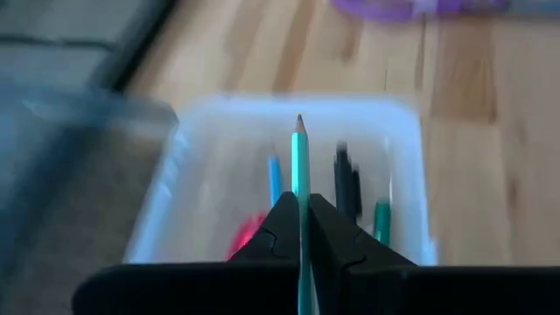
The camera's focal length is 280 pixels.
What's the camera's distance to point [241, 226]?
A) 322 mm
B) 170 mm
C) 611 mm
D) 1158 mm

B

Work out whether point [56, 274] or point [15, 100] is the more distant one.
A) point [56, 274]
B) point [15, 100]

B

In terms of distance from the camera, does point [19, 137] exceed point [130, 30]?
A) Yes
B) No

B

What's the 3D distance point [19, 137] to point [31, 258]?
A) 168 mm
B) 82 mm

B

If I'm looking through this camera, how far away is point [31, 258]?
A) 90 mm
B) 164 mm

B

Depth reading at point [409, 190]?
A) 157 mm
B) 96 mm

A

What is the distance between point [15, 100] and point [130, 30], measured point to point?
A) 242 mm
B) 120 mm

B

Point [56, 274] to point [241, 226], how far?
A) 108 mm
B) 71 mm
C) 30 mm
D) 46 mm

A

